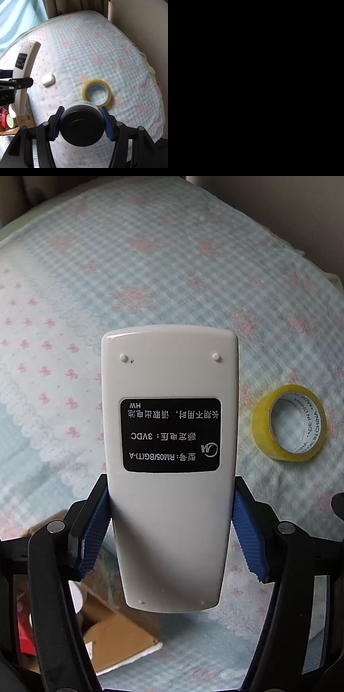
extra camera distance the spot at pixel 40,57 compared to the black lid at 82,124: 262 millimetres
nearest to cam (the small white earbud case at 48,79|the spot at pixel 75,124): the spot at pixel 75,124
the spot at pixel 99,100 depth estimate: 277 millimetres
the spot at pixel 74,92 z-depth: 290 millimetres
